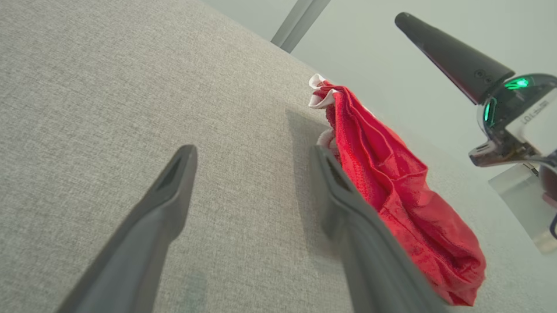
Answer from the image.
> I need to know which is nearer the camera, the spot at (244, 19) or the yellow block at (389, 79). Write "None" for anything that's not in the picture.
None
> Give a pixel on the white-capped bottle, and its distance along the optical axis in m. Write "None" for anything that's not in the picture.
None
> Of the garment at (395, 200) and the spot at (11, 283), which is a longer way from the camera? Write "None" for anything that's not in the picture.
The garment at (395, 200).
